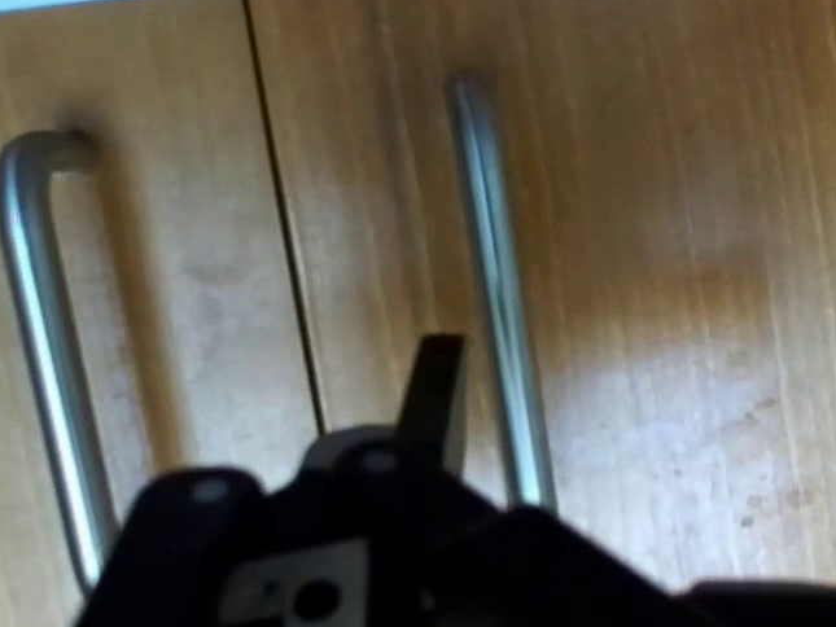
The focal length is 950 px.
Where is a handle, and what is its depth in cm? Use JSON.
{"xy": [46, 153], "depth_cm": 19.5}
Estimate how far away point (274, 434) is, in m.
0.22
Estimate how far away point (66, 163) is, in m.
0.20
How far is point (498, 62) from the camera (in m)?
0.21
